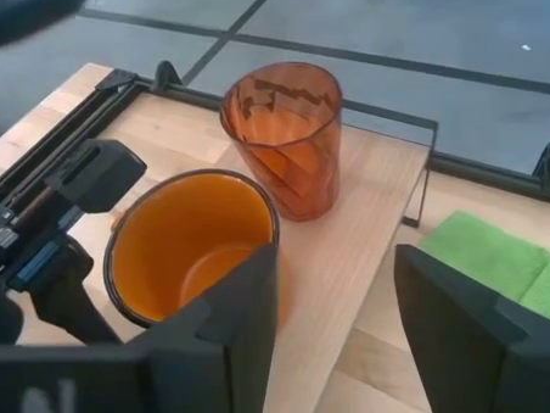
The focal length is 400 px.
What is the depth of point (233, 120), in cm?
29.8
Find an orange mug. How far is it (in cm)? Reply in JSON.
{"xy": [196, 224], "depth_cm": 30.6}
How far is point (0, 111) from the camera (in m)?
2.417
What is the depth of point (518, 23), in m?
2.105
